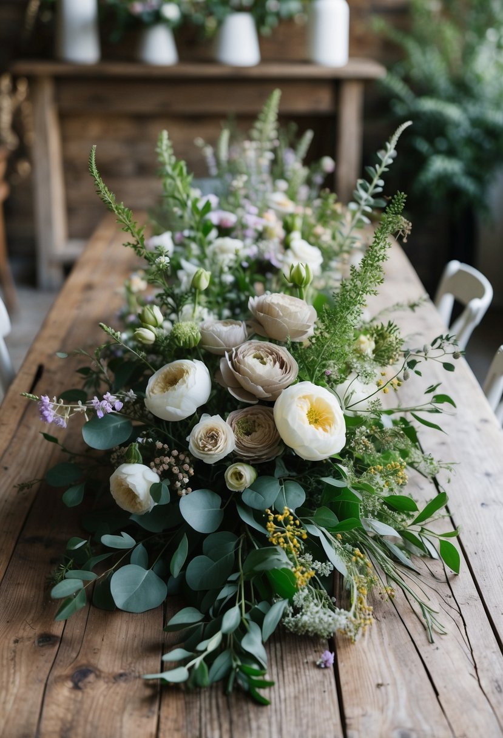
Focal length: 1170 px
Input: For a 0.06 m opening, is the white ceramic vase at (238,40) narrow enough?
1. No
2. Yes
Output: 1. No
Input: Estimate depth: the wooden console table at (176,102).
1. 3.0 m
2. 8.4 m
3. 5.9 m
4. 4.2 m
Output: 4. 4.2 m
Input: The wooden console table at (176,102) or the wooden table leg at (48,184) bigger?
1. the wooden console table
2. the wooden table leg
Output: 1. the wooden console table
Input: How much is the distance from the wooden table leg at (48,184) to the white chair at (466,295)?
1. 4.1 m
2. 1.9 m
Output: 2. 1.9 m
Input: Tell me which of the wooden table leg at (48,184) and the white chair at (466,295) is more distant from the lens.
1. the wooden table leg
2. the white chair
Output: 1. the wooden table leg
